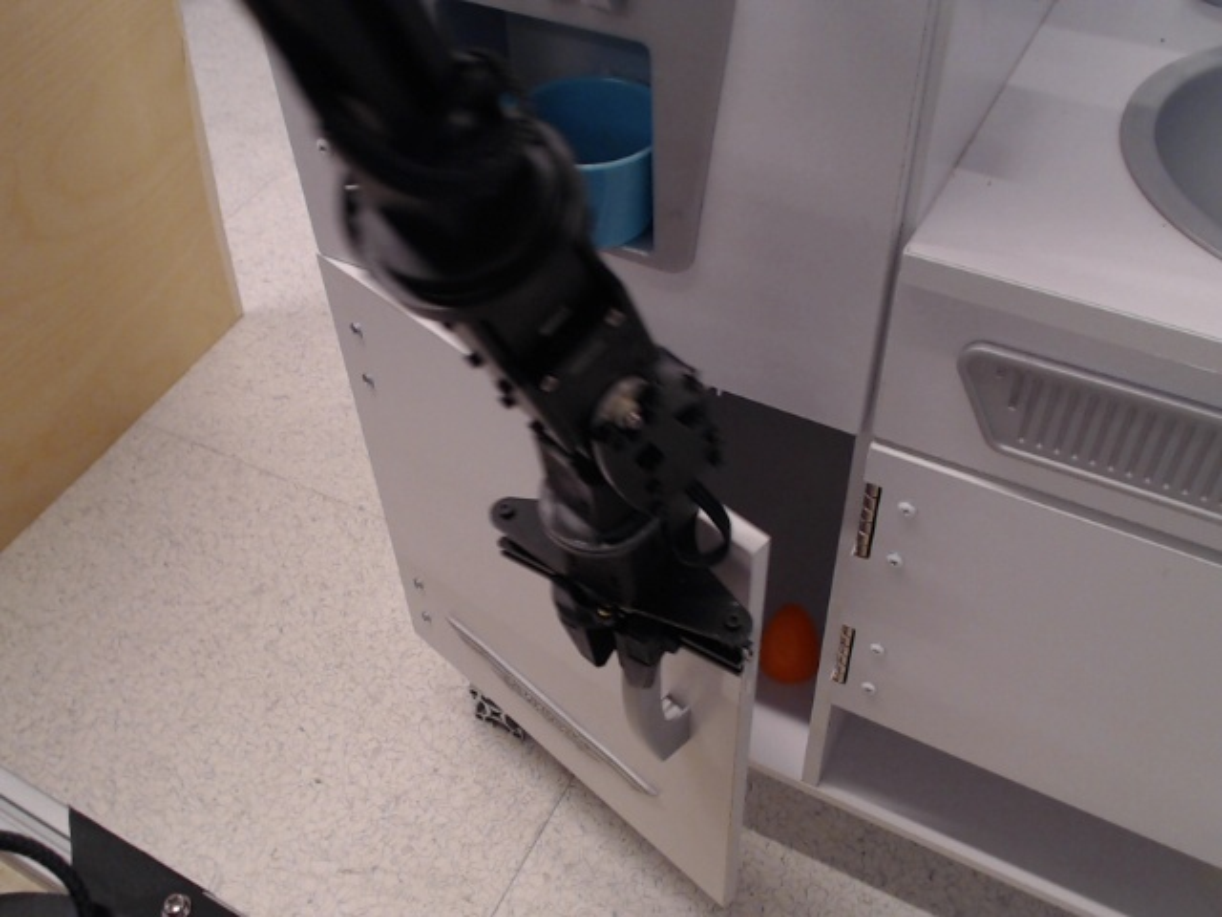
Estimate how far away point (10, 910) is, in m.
0.256
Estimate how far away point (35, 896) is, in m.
0.258
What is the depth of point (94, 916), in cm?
25.4
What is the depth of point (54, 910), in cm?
25.5
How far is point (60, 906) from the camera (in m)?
0.256
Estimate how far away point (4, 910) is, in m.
0.256
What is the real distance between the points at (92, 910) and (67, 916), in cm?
0.5
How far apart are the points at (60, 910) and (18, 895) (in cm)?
1.1
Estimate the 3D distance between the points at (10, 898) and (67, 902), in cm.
1.3
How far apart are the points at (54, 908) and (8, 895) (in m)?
0.012
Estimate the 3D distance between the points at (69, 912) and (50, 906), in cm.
0.5
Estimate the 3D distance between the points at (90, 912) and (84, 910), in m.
0.001
